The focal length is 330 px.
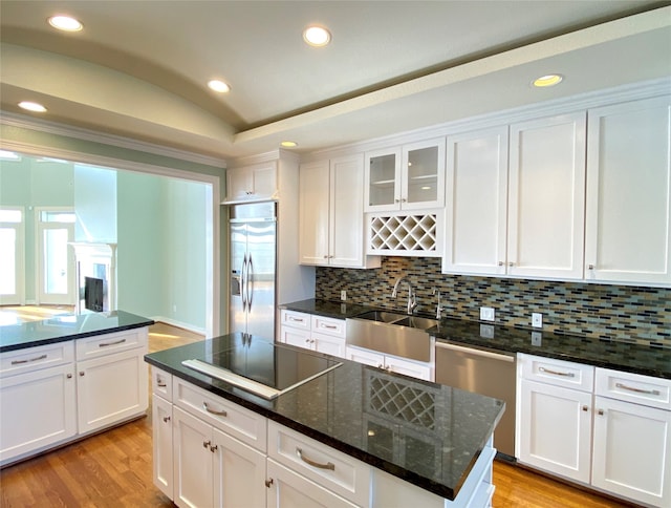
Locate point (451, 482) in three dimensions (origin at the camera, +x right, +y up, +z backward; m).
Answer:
(0.31, -0.61, -0.89)

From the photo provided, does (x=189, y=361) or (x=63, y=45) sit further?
(x=63, y=45)

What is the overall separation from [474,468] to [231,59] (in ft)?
8.59

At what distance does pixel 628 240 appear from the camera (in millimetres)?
2029

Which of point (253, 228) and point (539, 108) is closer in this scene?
point (539, 108)

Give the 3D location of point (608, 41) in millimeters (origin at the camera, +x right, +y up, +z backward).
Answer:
(1271, 988, -1548)

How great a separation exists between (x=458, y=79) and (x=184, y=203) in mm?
5685

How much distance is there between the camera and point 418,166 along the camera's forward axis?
113 inches

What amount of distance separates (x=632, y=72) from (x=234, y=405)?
2.68 metres

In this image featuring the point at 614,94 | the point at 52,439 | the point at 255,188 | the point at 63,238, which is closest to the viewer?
the point at 614,94

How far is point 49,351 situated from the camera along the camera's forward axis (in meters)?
2.35

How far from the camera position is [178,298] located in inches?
252

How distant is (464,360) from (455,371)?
0.11 m

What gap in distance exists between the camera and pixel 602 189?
82.7 inches

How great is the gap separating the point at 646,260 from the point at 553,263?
0.47 meters

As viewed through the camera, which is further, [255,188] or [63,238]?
[63,238]

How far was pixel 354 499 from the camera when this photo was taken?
42.2 inches

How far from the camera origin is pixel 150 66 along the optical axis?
235cm

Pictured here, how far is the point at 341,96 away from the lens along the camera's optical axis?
255cm

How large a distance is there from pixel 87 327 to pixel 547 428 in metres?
3.38

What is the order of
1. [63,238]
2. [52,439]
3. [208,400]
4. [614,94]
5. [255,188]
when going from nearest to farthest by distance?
[208,400] → [614,94] → [52,439] → [255,188] → [63,238]

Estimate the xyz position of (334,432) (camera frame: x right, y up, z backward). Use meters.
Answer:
(0.00, -0.60, -1.12)

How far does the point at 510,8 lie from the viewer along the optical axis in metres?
1.66
